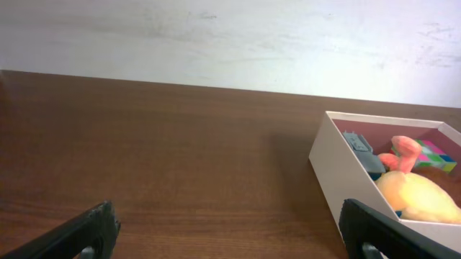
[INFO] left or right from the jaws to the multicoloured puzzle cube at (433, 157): right
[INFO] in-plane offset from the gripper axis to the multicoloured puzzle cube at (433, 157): right by 0.296 m / down by 0.113 m
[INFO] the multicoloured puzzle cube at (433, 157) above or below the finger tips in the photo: above
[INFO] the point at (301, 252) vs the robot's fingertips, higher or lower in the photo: lower
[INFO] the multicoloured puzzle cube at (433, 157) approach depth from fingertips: 0.216 m
